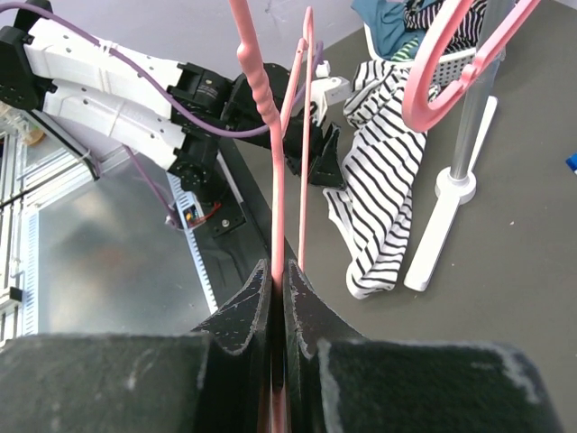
1. Of point x=452, y=294 and point x=145, y=236, which sits deeper in the scene? Reply in plain English.
Between point x=452, y=294 and point x=145, y=236, the more distant from the lens is point x=145, y=236.
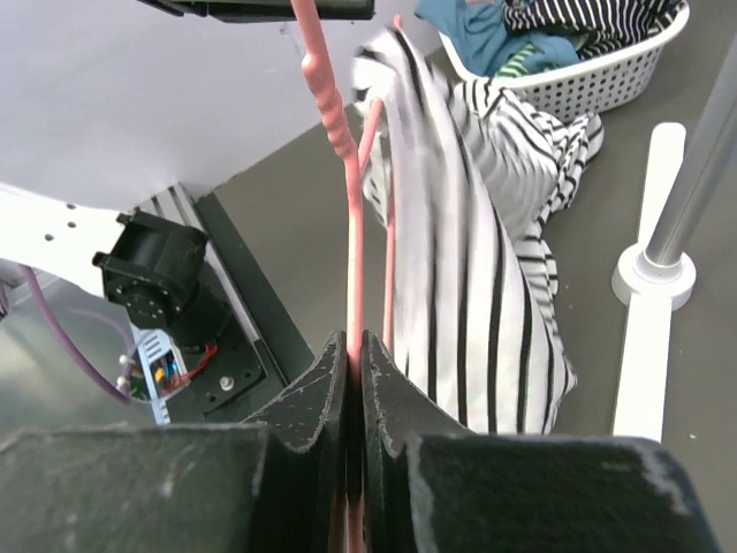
2. Of point x=30, y=375 and point x=192, y=146, which sits deeper in the scene? Reply in plain English.
Between point x=30, y=375 and point x=192, y=146, the more distant from the lens is point x=192, y=146.
